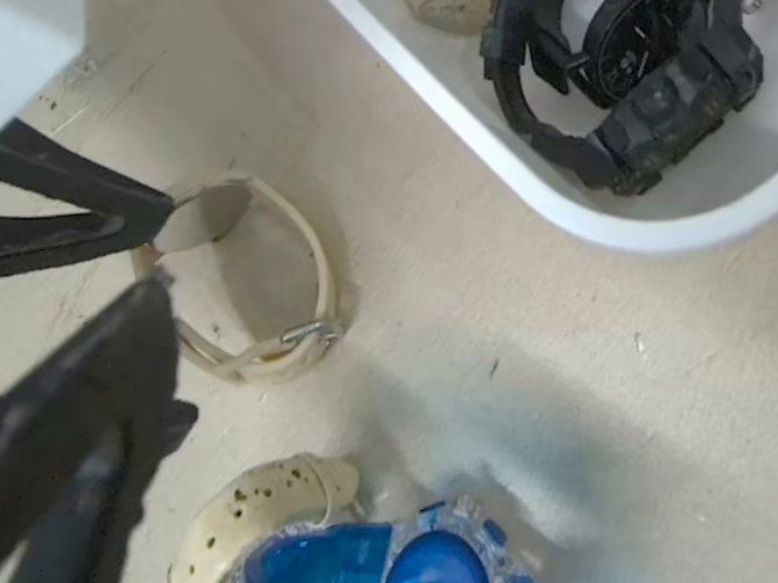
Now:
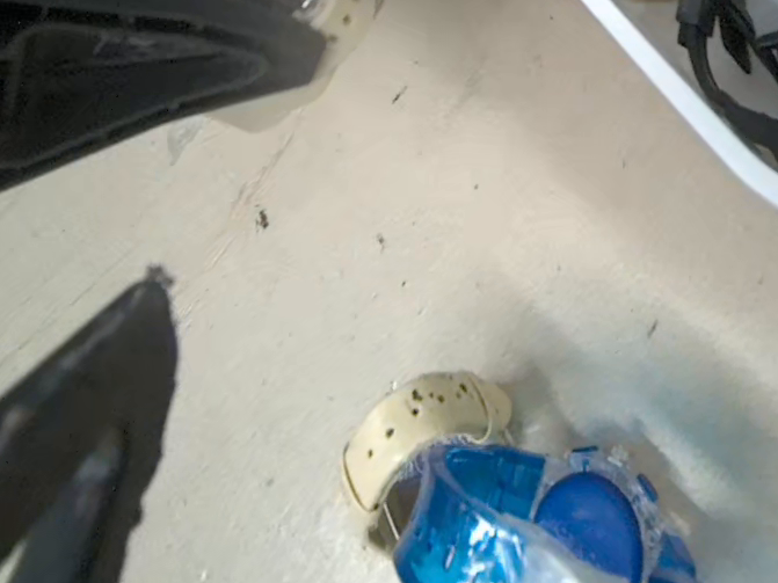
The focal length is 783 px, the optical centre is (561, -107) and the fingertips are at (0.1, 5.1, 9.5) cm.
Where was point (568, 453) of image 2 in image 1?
[416, 515]
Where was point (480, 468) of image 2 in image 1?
[323, 553]
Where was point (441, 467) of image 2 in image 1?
[267, 568]
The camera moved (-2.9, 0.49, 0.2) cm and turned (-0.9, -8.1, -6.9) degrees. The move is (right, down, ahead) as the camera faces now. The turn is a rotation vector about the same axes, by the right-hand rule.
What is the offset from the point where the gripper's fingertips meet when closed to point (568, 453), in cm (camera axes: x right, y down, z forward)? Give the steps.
Same point in image 1: (416, 515)
Lens distortion: small
Corrected for the turn = (416, 515) rotated by (0.9, 8.1, 6.9) degrees = (459, 467)
Shift in x = 459 − 568 = -109 px
Pixels from centre = 459 − 561 = -102 px
Depth = (focal length × move right − pixels from centre × move ahead) ÷ shift = (783 × (-2.9) − (-102) × 0.2) ÷ (-109) = (-2270.7 − (-20.4)) ÷ (-109) = -2250.3 ÷ (-109) = 20.6 cm
Right of the camera ≈ 0.2 cm
Down from the camera ≈ 13.8 cm
From the fingertips = (right, down, depth) − fingertips = (0.2, 13.8, 20.6) − (0.1, 5.1, 9.5) = (0.1, 8.7, 11.1) cm
Would closing now pinch that exact spot? no
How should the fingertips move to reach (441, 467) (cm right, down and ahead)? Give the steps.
Same point in image 1: (267, 568)
Lens distortion: small
Corrected for the turn = (267, 568) rotated by (0.9, 8.1, 6.9) degrees = (318, 485)
Shift in x = 318 − 441 = -123 px
Pixels from centre = 318 − 561 = -243 px
Depth = (focal length × move right − pixels from centre × move ahead) ÷ shift = (783 × (-2.9) − (-243) × 0.2) ÷ (-123) = (-2270.7 − (-48.6)) ÷ (-123) = -2222.1 ÷ (-123) = 18.1 cm
Right of the camera ≈ -2.8 cm
Down from the camera ≈ 12.4 cm
From the fingertips = (right, down, depth) − fingertips = (-2.8, 12.4, 18.1) − (0.1, 5.1, 9.5) = (-2.9, 7.3, 8.6) cm
Would closing now pinch that exact spot? no
